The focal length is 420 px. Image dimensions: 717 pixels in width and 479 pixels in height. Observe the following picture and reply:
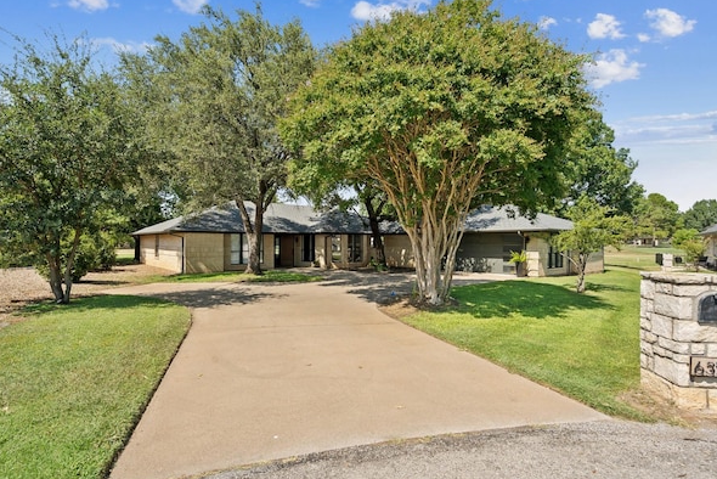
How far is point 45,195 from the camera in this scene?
35.9 ft

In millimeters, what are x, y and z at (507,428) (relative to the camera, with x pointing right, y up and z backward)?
(1531, -1948, -4299)

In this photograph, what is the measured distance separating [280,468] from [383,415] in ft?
4.76

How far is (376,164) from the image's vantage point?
11.4m

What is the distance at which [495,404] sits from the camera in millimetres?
4946

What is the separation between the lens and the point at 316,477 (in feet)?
11.0

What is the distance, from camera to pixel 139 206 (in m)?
11.9

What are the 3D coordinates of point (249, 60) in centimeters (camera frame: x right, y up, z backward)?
(-497, 818, -1894)

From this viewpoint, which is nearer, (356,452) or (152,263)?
(356,452)

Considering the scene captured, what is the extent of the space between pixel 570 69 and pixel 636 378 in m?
7.13

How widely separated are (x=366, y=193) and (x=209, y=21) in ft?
36.4

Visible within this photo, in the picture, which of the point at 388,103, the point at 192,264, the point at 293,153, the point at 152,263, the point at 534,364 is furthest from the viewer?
the point at 152,263

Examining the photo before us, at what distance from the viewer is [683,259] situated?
107 feet

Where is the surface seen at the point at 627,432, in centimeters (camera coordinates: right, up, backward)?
(271, -194, -423)

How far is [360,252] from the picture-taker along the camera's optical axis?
27.4m

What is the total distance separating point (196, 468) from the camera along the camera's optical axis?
3.48m

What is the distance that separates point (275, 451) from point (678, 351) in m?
4.57

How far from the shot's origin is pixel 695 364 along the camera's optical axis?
476cm

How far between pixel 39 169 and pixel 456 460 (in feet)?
38.8

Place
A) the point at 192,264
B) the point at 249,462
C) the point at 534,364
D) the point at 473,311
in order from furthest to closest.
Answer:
the point at 192,264 → the point at 473,311 → the point at 534,364 → the point at 249,462

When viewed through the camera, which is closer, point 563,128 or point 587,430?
point 587,430

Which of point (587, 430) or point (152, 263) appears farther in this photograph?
point (152, 263)

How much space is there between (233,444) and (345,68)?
9.32m
